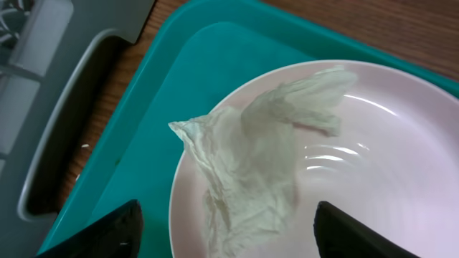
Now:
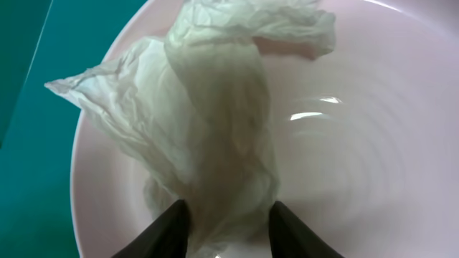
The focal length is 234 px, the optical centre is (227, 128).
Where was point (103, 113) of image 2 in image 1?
[191, 144]
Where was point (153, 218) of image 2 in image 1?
[211, 216]
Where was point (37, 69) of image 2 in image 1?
[147, 109]
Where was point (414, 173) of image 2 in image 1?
[393, 211]
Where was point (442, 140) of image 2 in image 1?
[414, 190]
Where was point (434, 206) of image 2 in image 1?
[407, 237]
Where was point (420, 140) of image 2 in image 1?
[398, 188]
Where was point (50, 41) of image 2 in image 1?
[158, 93]
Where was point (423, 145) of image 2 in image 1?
[400, 191]
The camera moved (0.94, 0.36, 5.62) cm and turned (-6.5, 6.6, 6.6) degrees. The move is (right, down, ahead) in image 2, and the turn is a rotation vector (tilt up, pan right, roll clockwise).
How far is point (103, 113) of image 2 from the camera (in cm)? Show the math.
Match in image 1: (191, 144)
Lens distortion: small
With the camera's turn undone = (191, 144) rotated by (6.5, -6.6, -6.6) degrees = (164, 123)
Shift in x = 164 - 103 = 61 px
Pixels from centre = 164 - 227 = -63 px
Depth = (focal length · move right - pixels from centre · move ahead) / shift = (234 · 0.94 - (-63) · 5.62) / 61 = (219.96 - (-354.06)) / 61 = 574.02 / 61 = 9.4 cm
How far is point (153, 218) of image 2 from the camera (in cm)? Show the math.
Match in image 1: (211, 216)
Lens distortion: small
With the camera's turn undone = (211, 216) rotated by (6.5, -6.6, -6.6) degrees = (193, 190)
Shift in x = 193 - 153 = 40 px
Pixels from centre = 193 - 227 = -34 px
Depth = (focal length · move right - pixels from centre · move ahead) / shift = (234 · 0.94 - (-34) · 5.62) / 40 = (219.96 - (-191.08)) / 40 = 411.04 / 40 = 10.3 cm
